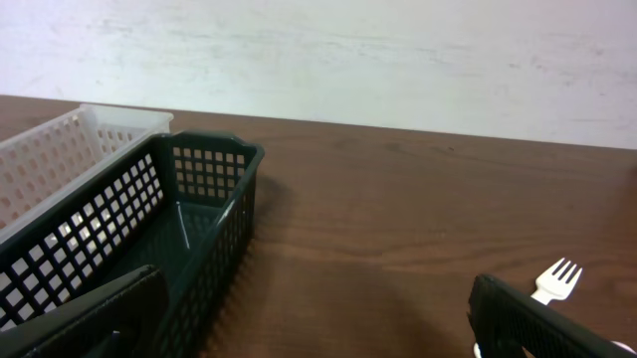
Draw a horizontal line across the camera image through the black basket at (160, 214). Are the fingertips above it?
no
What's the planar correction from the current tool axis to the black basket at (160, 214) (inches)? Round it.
left 7 / down 5
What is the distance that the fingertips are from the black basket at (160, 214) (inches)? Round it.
13
